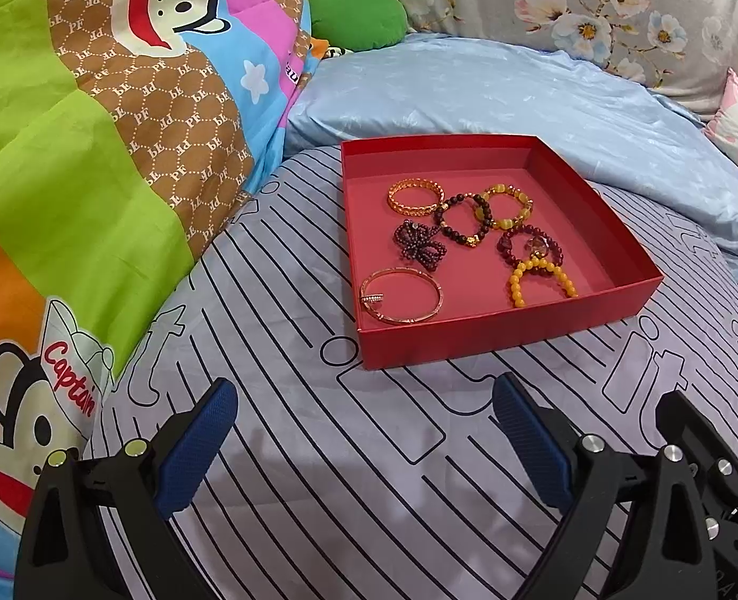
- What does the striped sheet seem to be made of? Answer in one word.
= Fabric
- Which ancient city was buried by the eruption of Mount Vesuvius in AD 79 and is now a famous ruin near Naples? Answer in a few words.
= Pompeii
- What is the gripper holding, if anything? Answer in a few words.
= Nothing, it is empty
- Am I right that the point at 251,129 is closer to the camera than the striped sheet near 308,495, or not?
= no
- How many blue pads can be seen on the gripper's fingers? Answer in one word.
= Two
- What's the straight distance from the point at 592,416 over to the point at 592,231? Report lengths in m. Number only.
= 0.181
